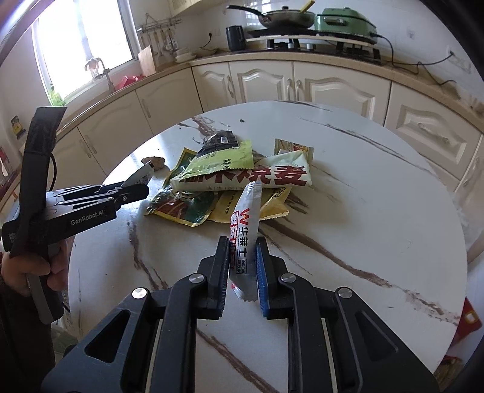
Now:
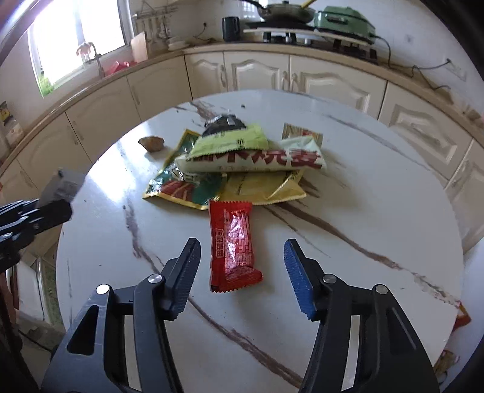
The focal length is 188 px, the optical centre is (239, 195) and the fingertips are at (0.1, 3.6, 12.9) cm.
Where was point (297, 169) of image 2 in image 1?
[281, 186]
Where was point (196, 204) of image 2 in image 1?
[189, 221]
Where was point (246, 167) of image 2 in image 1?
[232, 187]
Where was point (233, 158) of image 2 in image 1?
[220, 178]
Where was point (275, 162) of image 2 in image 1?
[259, 181]
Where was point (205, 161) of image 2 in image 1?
[195, 182]
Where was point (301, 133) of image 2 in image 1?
[292, 147]
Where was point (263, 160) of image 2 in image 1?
[247, 180]
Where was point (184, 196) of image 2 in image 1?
[178, 214]
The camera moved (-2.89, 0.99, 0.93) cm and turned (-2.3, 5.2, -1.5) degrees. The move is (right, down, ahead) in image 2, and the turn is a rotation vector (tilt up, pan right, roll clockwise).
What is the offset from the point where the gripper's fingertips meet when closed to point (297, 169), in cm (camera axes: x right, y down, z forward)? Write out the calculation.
Match in image 1: (281, 186)
Lens distortion: small
Without the rotation = (281, 186) rotated by (2.3, -5.2, 1.5) degrees = (264, 179)
Shift in x = 264 − 297 = -33 px
Pixels from centre = 264 − 239 = 25 px
Depth = (focal length × move right − pixels from centre × move ahead) ÷ shift = (188 × (-2.89) − 25 × 0.93) ÷ (-33) = (-543.32 − 23.25) ÷ (-33) = -566.57 ÷ (-33) = 17.2 cm
Right of the camera ≈ 5.5 cm
Down from the camera ≈ -2.5 cm
Offset = (right, down, depth) − fingertips = (5.5, -2.5, 17.2) − (0.1, 3.6, 12.9) = (5.4, -6.1, 4.3) cm
If I closed now, would that point be between the fingertips? no
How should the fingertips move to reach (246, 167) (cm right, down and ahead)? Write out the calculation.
Match in image 1: (232, 187)
Lens distortion: small
Without the rotation = (232, 187) rotated by (2.3, -5.2, 1.5) degrees = (215, 179)
Shift in x = 215 − 246 = -31 px
Pixels from centre = 215 − 239 = -24 px
Depth = (focal length × move right − pixels from centre × move ahead) ÷ shift = (188 × (-2.89) − (-24) × 0.93) ÷ (-31) = (-543.32 − (-22.32)) ÷ (-31) = -521 ÷ (-31) = 16.8 cm
Right of the camera = (x − centre x) × depth ÷ focal length = (246 − 239) × 16.8 ÷ 188 = 0.6 cm
Down from the camera = (y − centre y) × depth ÷ focal length = (167 − 195) × 16.8 ÷ 188 = -2.5 cm
Offset = (right, down, depth) − fingertips = (0.6, -2.5, 16.8) − (0.1, 3.6, 12.9) = (0.5, -6.1, 3.9) cm
If I closed now, would that point be between the fingertips? no
